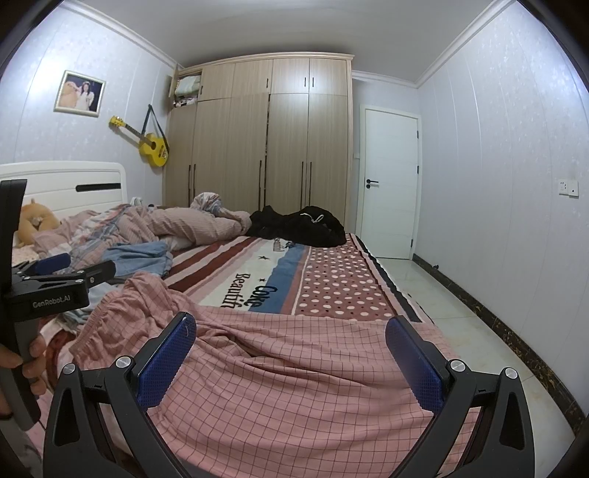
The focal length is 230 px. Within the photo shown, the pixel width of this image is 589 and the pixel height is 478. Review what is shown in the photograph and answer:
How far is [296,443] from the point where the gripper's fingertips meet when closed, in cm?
20.5

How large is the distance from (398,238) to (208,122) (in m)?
2.75

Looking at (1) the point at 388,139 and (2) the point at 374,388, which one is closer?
(2) the point at 374,388

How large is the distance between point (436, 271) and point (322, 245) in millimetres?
1752

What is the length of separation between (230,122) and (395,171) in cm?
205.4

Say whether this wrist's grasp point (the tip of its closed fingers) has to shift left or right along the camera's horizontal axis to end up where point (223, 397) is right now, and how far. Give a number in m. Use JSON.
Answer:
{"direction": "left", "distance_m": 0.093}

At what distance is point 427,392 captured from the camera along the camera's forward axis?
6.2 cm

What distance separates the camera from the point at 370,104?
2.35 meters

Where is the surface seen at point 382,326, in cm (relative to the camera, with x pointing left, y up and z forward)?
(-19.1, -15.7, 41.8)

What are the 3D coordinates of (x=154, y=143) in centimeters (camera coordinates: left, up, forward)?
(146.2, 116.1, 195.6)

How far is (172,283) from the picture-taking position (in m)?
0.65

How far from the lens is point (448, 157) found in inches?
70.62

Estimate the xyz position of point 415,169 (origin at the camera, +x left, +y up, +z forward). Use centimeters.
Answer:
(-164.0, 105.0, 250.2)

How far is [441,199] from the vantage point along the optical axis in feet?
6.70

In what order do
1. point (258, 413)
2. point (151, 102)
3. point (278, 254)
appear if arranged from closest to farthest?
point (258, 413) < point (278, 254) < point (151, 102)

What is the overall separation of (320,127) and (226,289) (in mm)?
1992

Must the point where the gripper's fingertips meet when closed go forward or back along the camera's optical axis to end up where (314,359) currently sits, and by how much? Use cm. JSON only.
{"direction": "forward", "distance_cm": 18.0}

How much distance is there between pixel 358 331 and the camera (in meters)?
0.40

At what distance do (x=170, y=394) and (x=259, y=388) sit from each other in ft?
0.44

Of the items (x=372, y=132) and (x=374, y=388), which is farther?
(x=372, y=132)

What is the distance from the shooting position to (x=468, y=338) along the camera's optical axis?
1055mm

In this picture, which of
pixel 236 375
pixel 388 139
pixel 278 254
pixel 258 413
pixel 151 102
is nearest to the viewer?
pixel 258 413

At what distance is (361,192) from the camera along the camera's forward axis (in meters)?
2.67

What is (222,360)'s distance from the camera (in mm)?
312

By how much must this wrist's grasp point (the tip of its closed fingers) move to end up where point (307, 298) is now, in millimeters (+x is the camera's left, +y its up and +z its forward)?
(-47, -91, 460)

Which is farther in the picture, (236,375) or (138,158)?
(138,158)

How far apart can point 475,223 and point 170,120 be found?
11.069 ft
